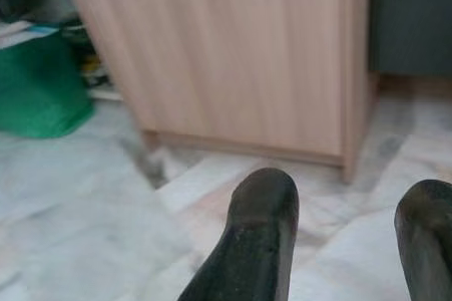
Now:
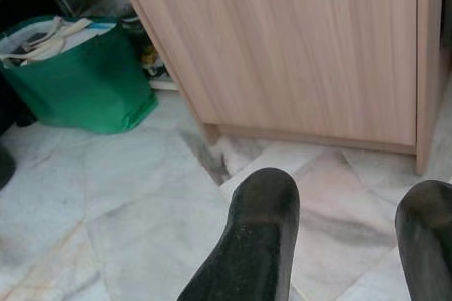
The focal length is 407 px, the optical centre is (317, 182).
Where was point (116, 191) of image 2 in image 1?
[45, 193]
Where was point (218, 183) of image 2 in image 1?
[155, 188]
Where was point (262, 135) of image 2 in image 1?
[200, 145]
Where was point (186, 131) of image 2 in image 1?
[125, 139]
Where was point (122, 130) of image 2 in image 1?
[55, 135]
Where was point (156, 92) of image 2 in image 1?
[94, 101]
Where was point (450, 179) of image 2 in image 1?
[373, 189]
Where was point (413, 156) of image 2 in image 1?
[340, 167]
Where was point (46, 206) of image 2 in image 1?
out of view
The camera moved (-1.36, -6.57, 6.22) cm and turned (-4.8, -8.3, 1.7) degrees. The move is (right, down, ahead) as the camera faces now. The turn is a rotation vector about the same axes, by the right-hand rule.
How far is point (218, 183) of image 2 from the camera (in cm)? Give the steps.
In image 1: (155, 188)
Lens distortion: small
Corrected for the turn = (155, 188) rotated by (4.8, 8.3, -1.7) degrees = (220, 158)
Disparity in y = 158 - 183 = -25 px
Pixels from centre = 158 - 182 = -24 px
Depth = (focal length · move down - pixels from centre · move ahead) / disparity = (407 · (-6.57) - (-24) · 6.22) / (-25) = (-2673.99 - (-149.28)) / (-25) = -2524.71 / (-25) = 101.0 cm
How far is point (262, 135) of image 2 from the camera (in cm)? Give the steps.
In image 1: (200, 145)
Lens distortion: small
Corrected for the turn = (200, 145) rotated by (4.8, 8.3, -1.7) degrees = (259, 114)
Disparity in y = 114 - 135 = -21 px
Pixels from centre = 114 - 182 = -68 px
Depth = (focal length · move down - pixels from centre · move ahead) / disparity = (407 · (-6.57) - (-68) · 6.22) / (-21) = (-2673.99 - (-422.96)) / (-21) = -2251.03 / (-21) = 107.2 cm
